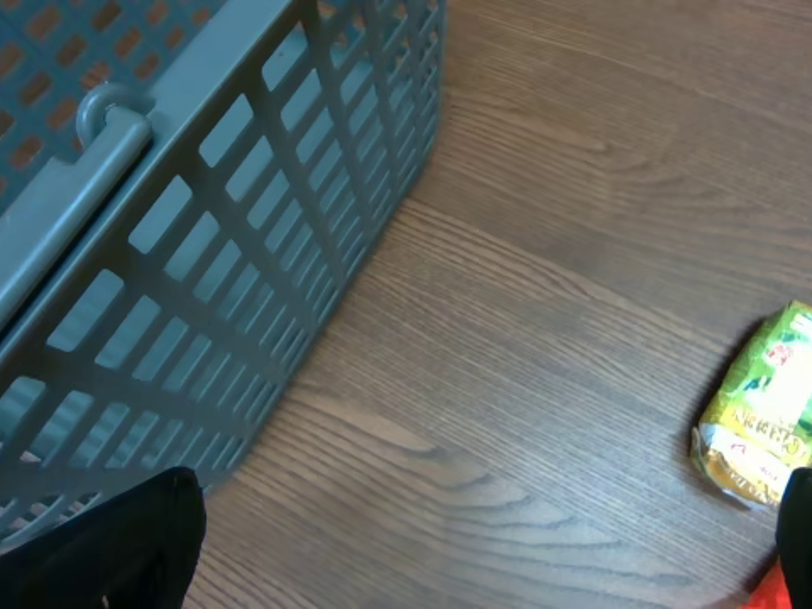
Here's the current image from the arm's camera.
> Tell me whether the jaws would still fall short of the pasta packet at pixel (770, 422) once pushed 90 mm along their axis.
yes
> State whether the pasta packet at pixel (770, 422) appears left or right of the gripper. Tell me briefly.
Looks like right.
> Before grasping the basket at pixel (137, 298), does the gripper need to go left?
yes
